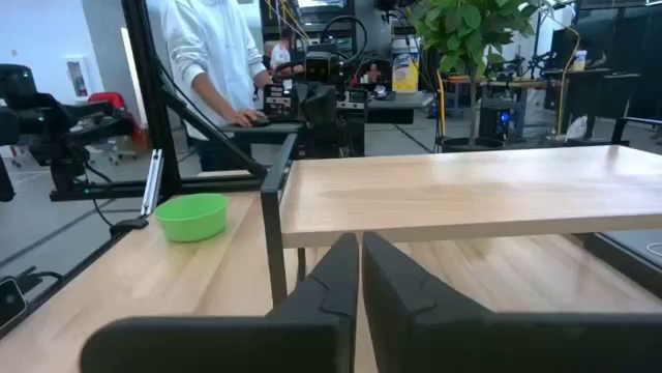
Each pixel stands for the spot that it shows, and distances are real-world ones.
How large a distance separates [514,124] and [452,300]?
572.7 centimetres

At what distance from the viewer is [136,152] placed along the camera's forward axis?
15.945 ft

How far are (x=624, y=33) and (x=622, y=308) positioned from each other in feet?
15.439

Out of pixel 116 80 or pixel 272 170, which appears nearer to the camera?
pixel 272 170

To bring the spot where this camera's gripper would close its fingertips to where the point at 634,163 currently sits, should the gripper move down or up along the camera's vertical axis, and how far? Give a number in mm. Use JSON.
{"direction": "up", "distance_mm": 45}

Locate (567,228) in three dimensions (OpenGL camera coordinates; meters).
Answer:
(0.164, -0.027, -0.228)

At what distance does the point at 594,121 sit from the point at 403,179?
4932mm

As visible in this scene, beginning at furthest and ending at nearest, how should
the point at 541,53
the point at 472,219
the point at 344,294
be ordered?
1. the point at 541,53
2. the point at 472,219
3. the point at 344,294

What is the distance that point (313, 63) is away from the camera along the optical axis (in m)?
0.570

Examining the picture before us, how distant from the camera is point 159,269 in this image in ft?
1.522

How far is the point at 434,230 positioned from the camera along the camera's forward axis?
0.227 metres

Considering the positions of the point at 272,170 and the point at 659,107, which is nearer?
the point at 272,170

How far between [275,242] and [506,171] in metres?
0.244

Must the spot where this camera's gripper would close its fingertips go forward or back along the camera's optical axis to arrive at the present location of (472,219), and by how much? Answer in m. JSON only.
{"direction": "forward", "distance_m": 0.123}

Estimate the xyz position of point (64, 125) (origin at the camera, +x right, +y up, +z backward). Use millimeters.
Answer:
(-565, 136, -711)

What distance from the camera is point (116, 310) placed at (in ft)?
1.261

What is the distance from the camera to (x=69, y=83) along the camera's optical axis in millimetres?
3566

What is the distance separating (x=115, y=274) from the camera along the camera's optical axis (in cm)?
45.9

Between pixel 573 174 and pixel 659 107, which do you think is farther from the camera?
pixel 659 107

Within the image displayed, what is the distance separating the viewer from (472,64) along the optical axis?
59.5 centimetres

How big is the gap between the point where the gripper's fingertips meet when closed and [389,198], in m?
0.178

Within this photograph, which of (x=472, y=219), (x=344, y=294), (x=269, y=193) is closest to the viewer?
(x=344, y=294)

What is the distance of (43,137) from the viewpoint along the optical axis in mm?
712

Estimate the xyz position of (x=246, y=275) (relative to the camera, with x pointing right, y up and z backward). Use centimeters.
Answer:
(-10.7, -11.3, -44.1)

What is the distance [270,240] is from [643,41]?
5.034 m

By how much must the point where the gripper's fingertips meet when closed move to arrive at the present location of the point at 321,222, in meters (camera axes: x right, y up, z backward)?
(-0.016, -0.005, -0.130)

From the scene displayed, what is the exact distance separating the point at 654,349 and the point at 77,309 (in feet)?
1.641
